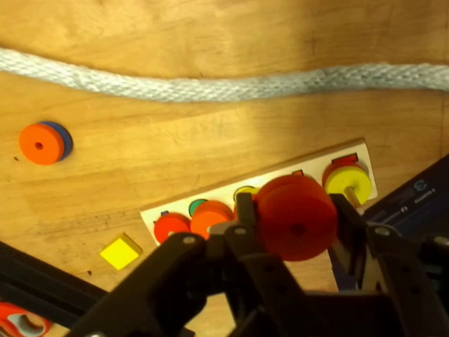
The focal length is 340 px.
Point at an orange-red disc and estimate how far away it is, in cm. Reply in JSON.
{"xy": [41, 142], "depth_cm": 29.7}
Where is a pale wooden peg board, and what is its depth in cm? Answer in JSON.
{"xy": [314, 162], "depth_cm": 30.6}
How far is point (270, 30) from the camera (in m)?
0.27
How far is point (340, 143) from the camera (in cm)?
30.3
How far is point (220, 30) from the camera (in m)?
0.27
